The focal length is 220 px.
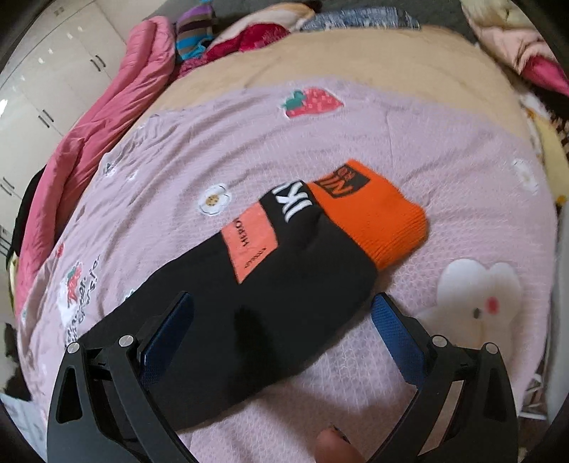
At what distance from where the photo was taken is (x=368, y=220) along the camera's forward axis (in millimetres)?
111

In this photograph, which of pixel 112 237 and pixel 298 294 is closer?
pixel 298 294

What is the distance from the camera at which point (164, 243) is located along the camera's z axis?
0.19 meters

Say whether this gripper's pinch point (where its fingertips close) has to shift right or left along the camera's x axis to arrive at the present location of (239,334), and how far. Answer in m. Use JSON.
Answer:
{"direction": "left", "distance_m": 0.026}

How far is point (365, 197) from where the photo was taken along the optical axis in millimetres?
121

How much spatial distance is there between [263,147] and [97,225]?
0.33 metres

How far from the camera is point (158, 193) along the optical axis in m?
0.23

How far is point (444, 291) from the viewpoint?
0.286 feet

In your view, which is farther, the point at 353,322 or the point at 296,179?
the point at 296,179

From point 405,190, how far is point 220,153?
7.24 inches

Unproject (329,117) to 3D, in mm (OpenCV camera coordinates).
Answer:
(46, -115, 191)

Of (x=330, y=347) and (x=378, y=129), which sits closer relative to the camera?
(x=330, y=347)

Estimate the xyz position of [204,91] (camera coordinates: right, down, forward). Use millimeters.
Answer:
(-194, -351, 429)

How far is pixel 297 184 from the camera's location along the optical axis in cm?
14.6

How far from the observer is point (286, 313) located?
111mm

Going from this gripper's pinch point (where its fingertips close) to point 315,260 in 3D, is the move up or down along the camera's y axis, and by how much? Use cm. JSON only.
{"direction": "up", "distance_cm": 2.3}

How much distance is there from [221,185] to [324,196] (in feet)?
0.35

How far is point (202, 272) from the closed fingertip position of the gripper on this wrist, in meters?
0.06

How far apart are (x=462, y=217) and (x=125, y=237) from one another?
0.33 meters

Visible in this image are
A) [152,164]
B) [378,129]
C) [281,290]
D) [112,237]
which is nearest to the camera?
[281,290]

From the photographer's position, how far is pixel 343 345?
99mm

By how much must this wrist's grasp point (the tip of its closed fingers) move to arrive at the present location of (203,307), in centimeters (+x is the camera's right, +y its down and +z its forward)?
(-5.4, 1.3, 0.5)

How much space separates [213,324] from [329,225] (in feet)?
0.31

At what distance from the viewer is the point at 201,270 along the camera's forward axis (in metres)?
0.15

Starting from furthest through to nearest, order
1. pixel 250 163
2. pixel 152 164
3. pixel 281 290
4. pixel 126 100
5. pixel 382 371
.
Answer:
pixel 126 100
pixel 152 164
pixel 250 163
pixel 281 290
pixel 382 371

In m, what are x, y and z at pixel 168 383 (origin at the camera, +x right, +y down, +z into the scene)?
(-0.080, 0.104, 0.111)
